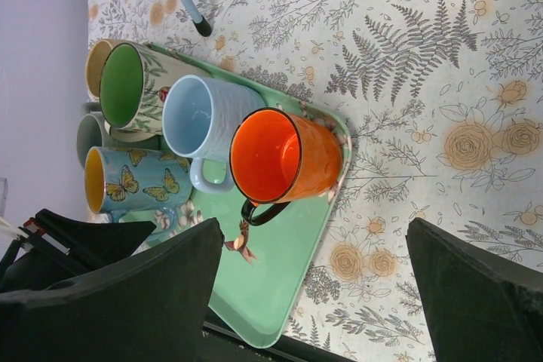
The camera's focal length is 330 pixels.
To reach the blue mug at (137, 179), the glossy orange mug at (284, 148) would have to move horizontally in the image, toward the left.
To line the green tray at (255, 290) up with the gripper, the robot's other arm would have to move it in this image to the right.
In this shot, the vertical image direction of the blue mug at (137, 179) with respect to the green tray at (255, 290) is up.
